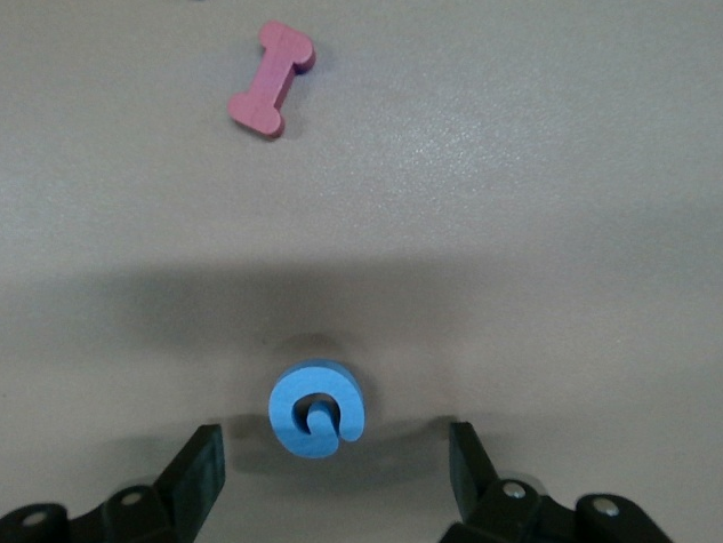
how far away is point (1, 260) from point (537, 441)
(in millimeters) ~192 millimeters
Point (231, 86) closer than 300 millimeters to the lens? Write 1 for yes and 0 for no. 1
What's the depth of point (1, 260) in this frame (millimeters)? ~147 millimeters
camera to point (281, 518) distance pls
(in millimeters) ~157 millimeters
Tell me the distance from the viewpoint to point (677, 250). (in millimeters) ~146 millimeters
